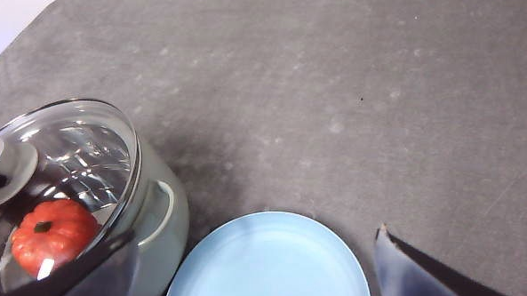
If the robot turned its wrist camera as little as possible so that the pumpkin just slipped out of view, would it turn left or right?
right
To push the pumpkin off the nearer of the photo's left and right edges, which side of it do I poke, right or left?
right
